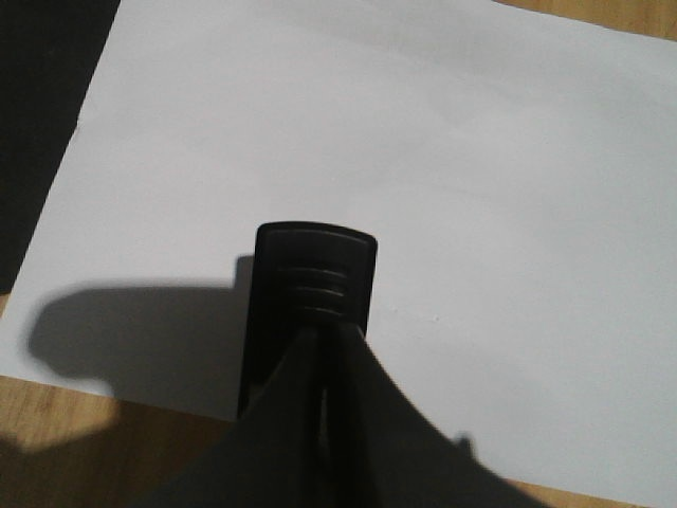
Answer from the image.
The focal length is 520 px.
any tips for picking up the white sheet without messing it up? Lift it gently by an edge so it doesn't crease or tear.
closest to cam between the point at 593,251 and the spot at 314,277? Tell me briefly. The spot at 314,277.
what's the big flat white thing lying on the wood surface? It looks like a sheet of white paper.
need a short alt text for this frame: A dark object with a ridged, rounded end casts a shadow over a white sheet on a wooden surface.
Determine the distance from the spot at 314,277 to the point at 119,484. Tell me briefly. Close to 119 millimeters.
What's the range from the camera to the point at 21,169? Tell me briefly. Maybe 217 millimeters.
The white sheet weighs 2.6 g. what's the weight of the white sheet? 2.6 g
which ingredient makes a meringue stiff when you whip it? Egg whites
